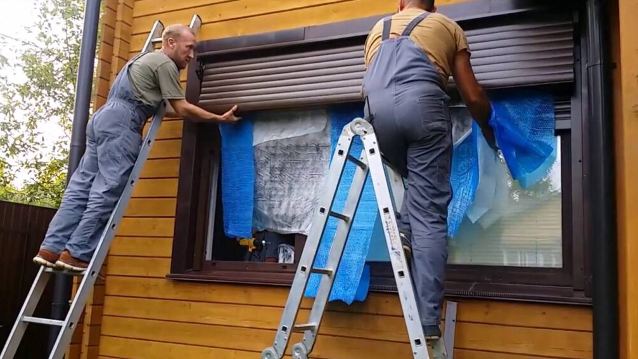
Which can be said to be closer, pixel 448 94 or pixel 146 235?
pixel 448 94

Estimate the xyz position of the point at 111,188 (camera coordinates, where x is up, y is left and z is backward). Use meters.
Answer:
(-0.04, 0.91, -2.60)

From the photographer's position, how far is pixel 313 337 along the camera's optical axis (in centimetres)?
205

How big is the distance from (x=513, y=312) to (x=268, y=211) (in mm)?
1296

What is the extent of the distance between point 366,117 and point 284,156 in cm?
101

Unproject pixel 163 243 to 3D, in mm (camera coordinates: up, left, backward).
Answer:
(-344, 831, -3168)

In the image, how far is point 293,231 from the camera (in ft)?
9.64

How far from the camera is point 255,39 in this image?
10.2ft

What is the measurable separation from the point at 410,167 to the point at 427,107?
0.21 meters

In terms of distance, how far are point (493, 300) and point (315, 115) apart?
123 cm

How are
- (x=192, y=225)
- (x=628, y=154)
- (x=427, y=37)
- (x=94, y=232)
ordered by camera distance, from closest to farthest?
(x=628, y=154) → (x=427, y=37) → (x=94, y=232) → (x=192, y=225)

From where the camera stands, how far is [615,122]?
6.94 feet

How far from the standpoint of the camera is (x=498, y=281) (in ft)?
8.02

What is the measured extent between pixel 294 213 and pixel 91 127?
1.04 m

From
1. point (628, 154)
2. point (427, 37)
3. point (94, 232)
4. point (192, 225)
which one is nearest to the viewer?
point (628, 154)

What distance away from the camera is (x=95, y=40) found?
352cm

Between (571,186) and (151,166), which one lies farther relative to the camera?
(151,166)

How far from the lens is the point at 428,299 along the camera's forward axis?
1.84 meters

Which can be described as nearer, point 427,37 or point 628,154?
point 628,154

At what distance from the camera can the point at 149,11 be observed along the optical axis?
3.53 meters

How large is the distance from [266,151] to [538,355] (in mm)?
1614

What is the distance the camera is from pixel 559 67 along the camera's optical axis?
238 cm

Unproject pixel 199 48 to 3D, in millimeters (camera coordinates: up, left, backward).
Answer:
(720, 659, -3260)
